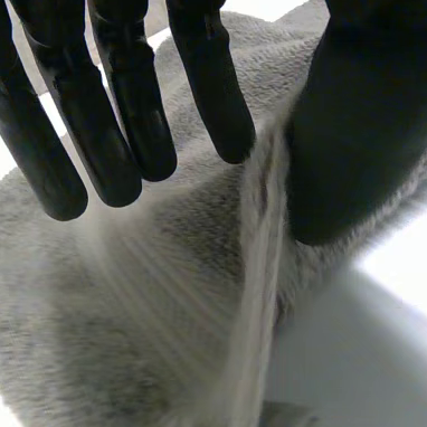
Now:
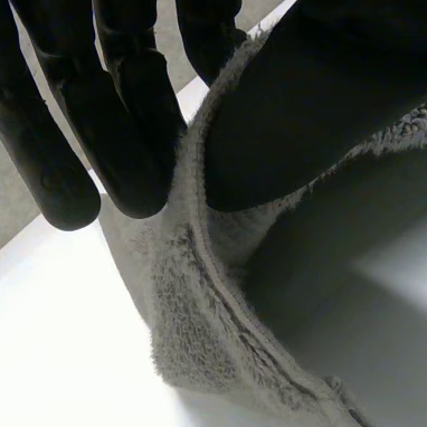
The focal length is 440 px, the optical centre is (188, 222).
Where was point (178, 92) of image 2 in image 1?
hidden
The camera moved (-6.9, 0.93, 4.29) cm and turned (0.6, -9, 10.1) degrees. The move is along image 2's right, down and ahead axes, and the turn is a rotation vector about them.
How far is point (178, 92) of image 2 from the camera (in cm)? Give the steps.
Same point in image 1: hidden, so can't triangulate
Depth by eye ≈ 67.1 cm
